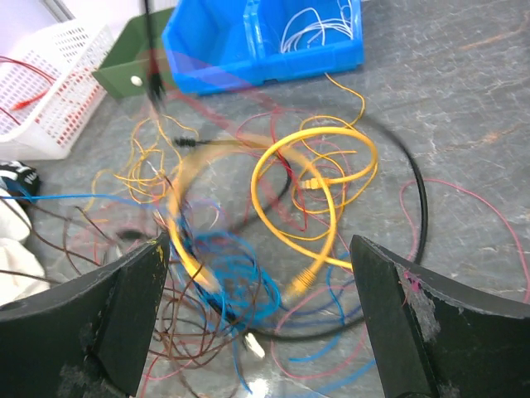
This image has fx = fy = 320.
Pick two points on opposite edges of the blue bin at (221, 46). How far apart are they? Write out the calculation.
Actual span ≈ 30.4 cm
Edge pixels: (165, 47), (362, 47)
Span in the image = 362 - 165 = 197 px
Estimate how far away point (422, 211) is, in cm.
34.9
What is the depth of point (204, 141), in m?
0.516
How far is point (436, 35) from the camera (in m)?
0.485
